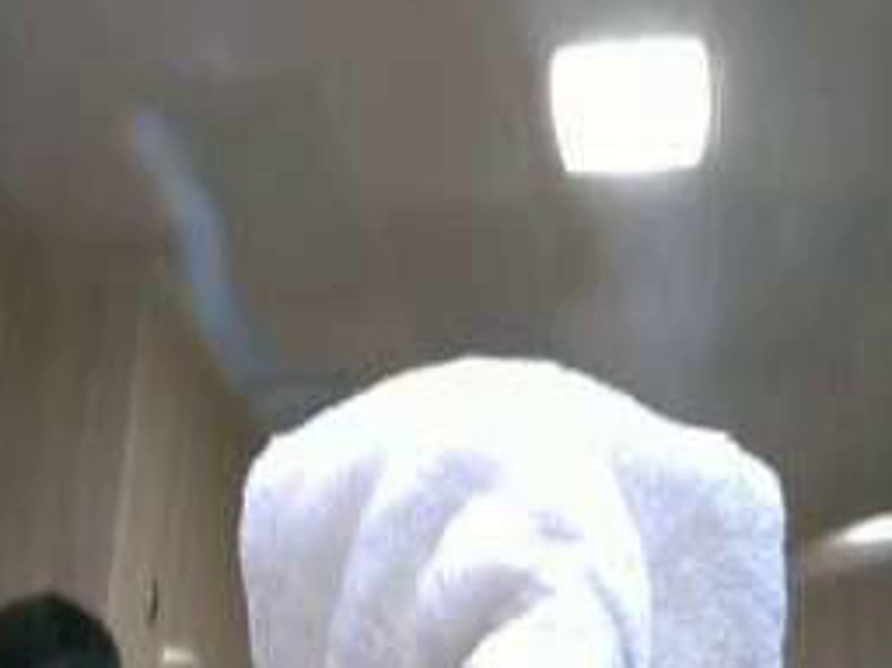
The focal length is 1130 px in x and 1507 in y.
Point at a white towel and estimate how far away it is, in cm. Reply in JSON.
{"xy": [515, 575], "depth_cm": 20.1}
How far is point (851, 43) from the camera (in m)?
1.615
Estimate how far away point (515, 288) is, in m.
2.159
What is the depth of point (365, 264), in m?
2.109
